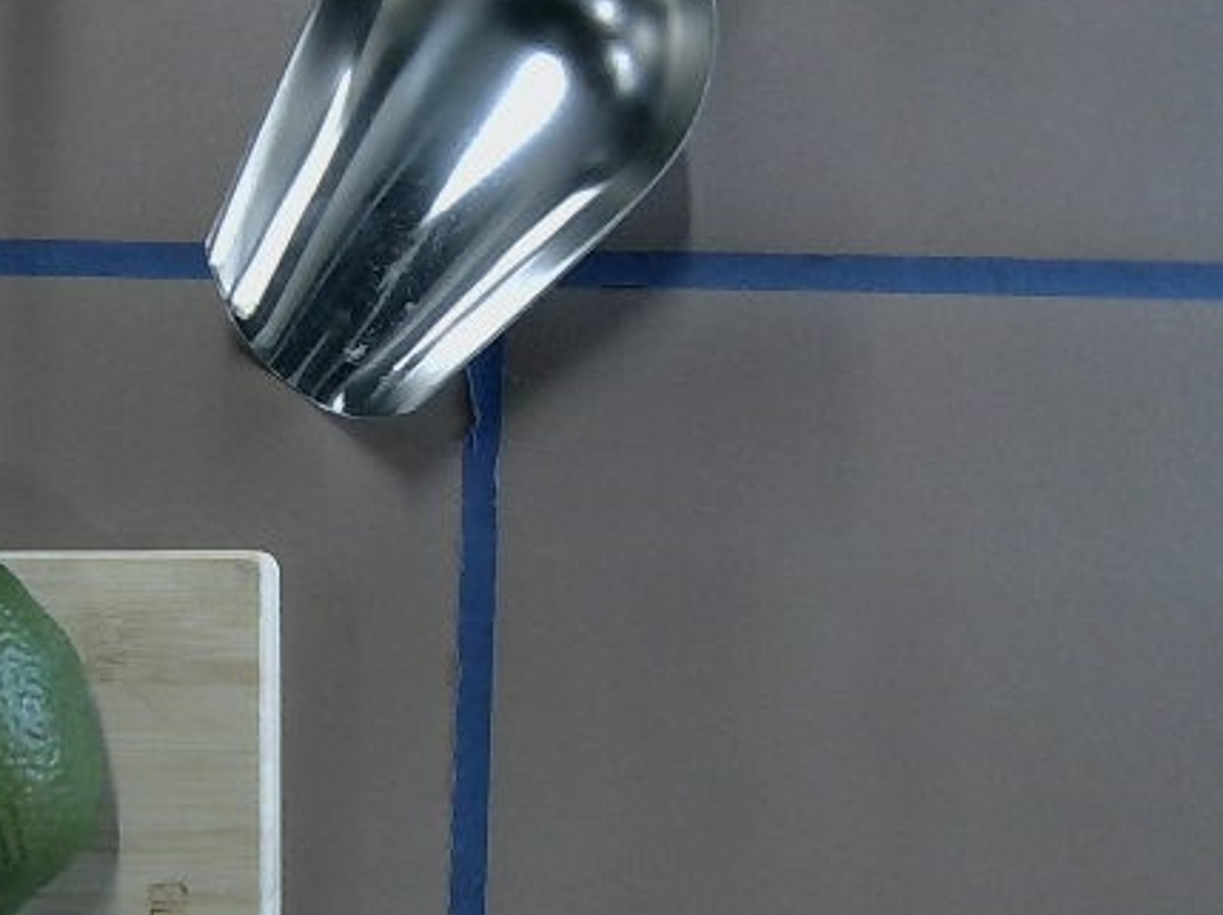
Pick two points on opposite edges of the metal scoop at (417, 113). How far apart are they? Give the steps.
Actual size ≈ 9.2 cm
Edges: (295, 52), (621, 215)
Apparent size = √((621 - 295)² + (215 - 52)²) = 364 px
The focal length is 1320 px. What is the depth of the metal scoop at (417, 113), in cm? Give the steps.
Distance from the camera = focal length × actual size / apparent size = 1320 × 9.2 / 364 = 33.4 cm
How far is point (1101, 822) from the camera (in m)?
0.35
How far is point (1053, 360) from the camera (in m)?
0.35
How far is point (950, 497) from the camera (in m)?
0.35
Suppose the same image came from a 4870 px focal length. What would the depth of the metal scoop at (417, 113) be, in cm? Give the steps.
Distance from the camera = focal length × actual size / apparent size = 4870 × 9.2 / 364 = 123.1 cm
